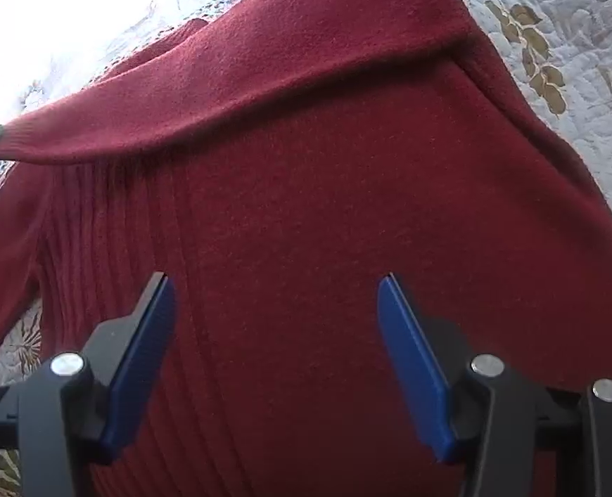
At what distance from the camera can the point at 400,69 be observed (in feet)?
0.761

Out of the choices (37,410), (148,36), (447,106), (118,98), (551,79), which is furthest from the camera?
(148,36)

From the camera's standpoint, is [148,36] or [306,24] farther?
[148,36]

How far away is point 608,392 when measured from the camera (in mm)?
70

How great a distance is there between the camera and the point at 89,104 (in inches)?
12.66

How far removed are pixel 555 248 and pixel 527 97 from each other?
10.7 centimetres

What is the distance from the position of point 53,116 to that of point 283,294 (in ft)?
0.866

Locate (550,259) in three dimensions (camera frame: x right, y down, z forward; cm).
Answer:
(12.4, 1.0, 19.5)

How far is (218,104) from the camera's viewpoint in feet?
0.897

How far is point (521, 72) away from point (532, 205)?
106mm

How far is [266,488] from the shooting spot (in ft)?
0.738

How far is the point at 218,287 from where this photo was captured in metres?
0.244

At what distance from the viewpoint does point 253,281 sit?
0.778 ft

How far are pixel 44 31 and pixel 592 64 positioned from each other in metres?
1.521

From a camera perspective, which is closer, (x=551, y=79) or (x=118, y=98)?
(x=551, y=79)

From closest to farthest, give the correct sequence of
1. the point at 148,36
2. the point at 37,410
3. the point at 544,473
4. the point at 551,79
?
the point at 37,410
the point at 544,473
the point at 551,79
the point at 148,36

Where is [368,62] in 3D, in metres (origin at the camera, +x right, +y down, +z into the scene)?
(0.038, -0.108, 0.235)

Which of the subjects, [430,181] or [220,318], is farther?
[220,318]

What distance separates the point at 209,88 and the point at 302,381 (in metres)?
0.205

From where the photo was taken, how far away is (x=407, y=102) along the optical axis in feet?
0.746

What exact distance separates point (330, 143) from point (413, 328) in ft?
0.517

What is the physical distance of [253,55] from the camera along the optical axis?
0.903 feet

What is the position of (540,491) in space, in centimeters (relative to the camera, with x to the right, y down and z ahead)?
(12.3, 13.3, 17.6)
